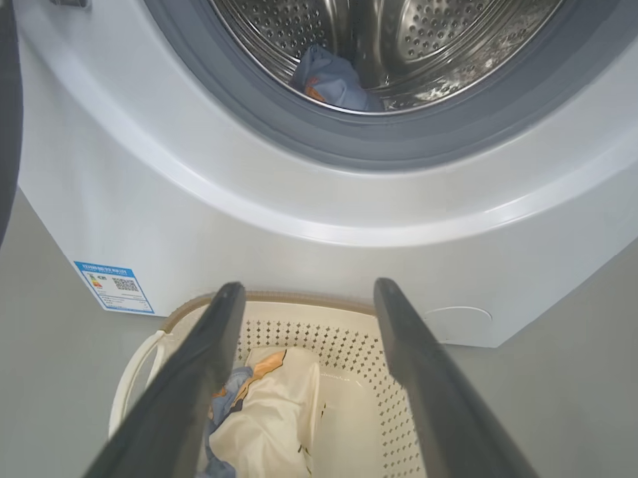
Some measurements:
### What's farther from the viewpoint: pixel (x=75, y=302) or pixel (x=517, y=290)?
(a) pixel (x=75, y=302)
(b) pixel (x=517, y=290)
a

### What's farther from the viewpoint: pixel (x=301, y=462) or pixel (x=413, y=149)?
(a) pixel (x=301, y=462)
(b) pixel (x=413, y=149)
a

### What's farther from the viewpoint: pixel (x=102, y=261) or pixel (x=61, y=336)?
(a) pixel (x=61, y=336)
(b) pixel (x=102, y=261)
a

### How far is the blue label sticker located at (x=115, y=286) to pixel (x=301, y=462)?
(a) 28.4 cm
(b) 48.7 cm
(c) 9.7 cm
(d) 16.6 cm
a

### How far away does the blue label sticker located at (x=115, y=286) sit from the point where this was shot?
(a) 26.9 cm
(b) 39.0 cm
b

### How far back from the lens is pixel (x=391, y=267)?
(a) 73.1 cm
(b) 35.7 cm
b

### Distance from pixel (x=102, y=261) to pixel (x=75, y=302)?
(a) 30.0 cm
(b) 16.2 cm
b

